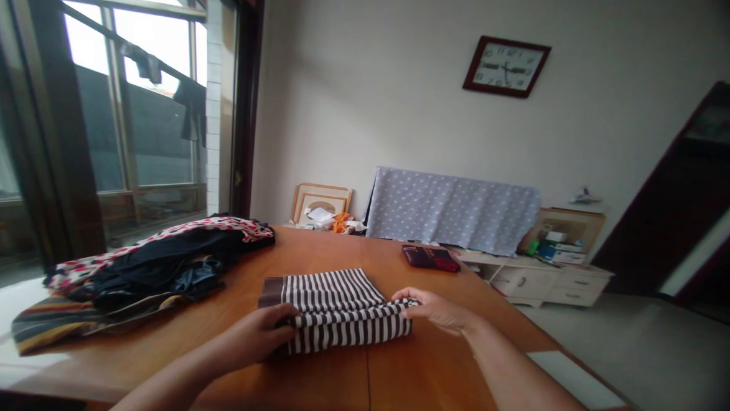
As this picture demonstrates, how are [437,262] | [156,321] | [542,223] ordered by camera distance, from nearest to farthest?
[156,321] → [437,262] → [542,223]

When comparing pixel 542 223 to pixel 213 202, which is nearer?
pixel 213 202

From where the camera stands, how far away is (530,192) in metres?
1.640

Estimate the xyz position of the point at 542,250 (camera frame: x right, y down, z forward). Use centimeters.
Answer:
(164.2, 55.5, 191.8)

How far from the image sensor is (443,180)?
1.541m

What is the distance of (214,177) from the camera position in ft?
4.676

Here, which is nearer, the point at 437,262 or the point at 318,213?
the point at 437,262

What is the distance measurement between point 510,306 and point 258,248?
850mm

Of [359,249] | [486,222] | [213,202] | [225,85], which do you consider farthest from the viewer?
[486,222]

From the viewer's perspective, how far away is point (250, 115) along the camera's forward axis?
1.329m

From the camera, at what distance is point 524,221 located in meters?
1.709

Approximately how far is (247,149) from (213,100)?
42.9cm

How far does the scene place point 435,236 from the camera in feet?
5.511

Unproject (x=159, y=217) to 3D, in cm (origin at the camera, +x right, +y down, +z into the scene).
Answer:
(-158.9, 12.2, 145.4)

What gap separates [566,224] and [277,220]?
9.138 ft

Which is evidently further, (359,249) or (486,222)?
(486,222)

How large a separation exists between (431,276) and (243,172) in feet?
4.894

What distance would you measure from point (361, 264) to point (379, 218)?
891 millimetres

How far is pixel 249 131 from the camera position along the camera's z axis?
4.455 ft

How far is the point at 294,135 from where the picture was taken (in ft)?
5.162

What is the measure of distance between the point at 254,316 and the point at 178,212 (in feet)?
7.075

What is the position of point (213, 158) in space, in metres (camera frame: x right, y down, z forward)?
(-1.084, -0.444, 1.376)

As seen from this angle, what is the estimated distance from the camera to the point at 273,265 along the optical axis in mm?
597
